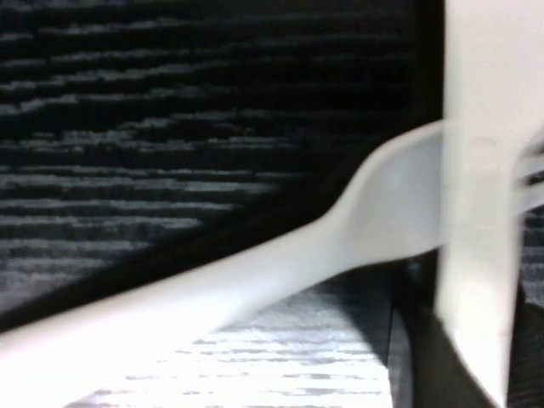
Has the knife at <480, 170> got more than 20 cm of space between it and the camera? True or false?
False.
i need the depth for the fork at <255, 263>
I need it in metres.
Roughly 0.108 m.
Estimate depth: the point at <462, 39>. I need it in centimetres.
10.2 cm from the camera.
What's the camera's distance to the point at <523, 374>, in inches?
4.1 in, roughly.
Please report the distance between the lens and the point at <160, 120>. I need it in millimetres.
The point at <160, 120> sits about 107 mm away.
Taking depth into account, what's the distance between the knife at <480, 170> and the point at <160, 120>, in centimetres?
approx 6.7 cm
